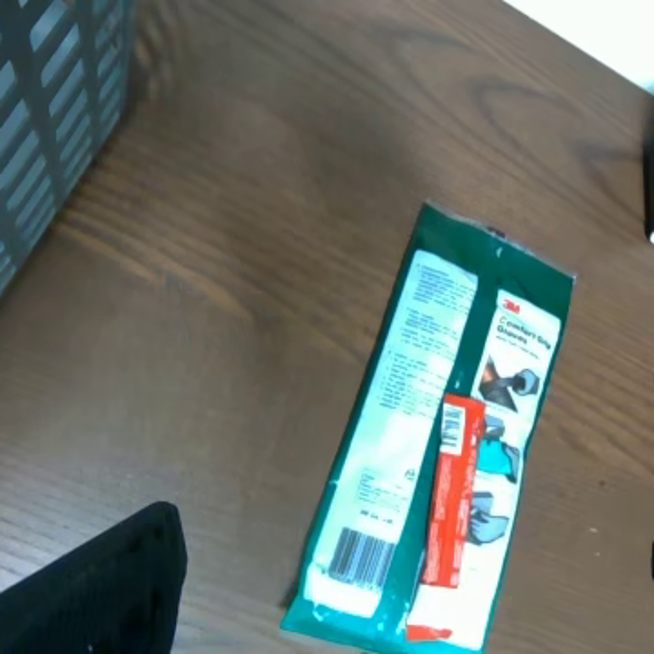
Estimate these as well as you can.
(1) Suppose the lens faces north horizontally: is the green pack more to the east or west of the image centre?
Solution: east
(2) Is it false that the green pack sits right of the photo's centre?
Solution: no
